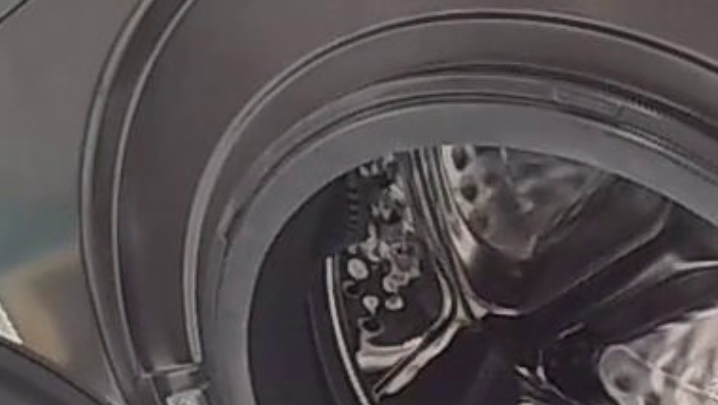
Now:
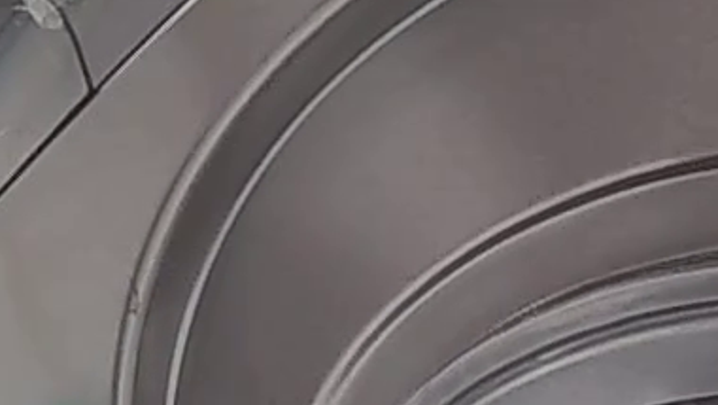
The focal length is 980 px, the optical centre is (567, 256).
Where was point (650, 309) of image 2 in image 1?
[395, 99]
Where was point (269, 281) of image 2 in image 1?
[188, 75]
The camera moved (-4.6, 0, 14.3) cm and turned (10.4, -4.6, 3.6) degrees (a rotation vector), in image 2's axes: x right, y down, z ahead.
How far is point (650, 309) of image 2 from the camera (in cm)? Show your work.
In image 1: (395, 99)
Lens distortion: small
Without the rotation = (395, 99) rotated by (-10.4, 4.6, -3.6) degrees = (473, 287)
Parallax in x = 473 - 650 = -177 px
Pixels from centre = 473 - 567 = -94 px
Depth = (focal length * move right - pixels from centre * move ahead) / parallax = (980 * (-4.6) - (-94) * 14.3) / (-177) = (-4508 - (-1344.2)) / (-177) = -3163.8 / (-177) = 17.9 cm
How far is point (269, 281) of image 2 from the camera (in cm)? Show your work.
In image 1: (188, 75)
Lens distortion: too large to triangulate
Depth ~ 21.9 cm
